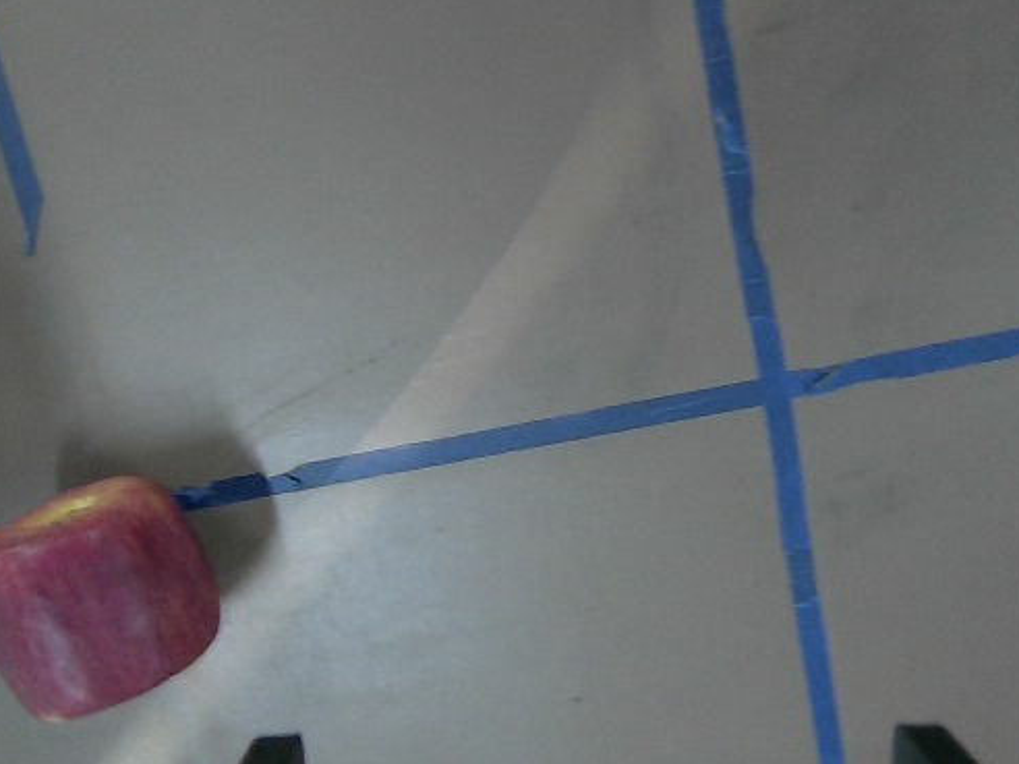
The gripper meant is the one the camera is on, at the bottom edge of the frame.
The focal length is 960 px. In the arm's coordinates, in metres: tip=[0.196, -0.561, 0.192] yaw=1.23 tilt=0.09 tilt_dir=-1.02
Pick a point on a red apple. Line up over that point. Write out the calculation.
Red apple: at (96, 593)
Going straight down, the gripper lands at: (585, 467)
Error right in the image ≈ -0.157 m
Error up in the image ≈ -0.025 m
Image right, in the arm's axes = (cos(yaw), sin(yaw)) = (cos(1.23), sin(1.23)) = (0.334, 0.942)
Image up, in the arm's axes = (-sin(yaw), cos(yaw)) = (-0.942, 0.334)
Move = error right × image right + error up × image up = -0.157 × (0.334, 0.942) + (-0.025) × (-0.942, 0.334) = (-0.029, -0.156) m
Goal = tip + move = (0.196, -0.561) + (-0.029, -0.156) = (0.167, -0.717) m
Distance to move = √((-0.029)² + (-0.156)²) = 0.159 m
Lined up to begin with (within 0.02 m)? 0.159 ≥ 0.02, so no
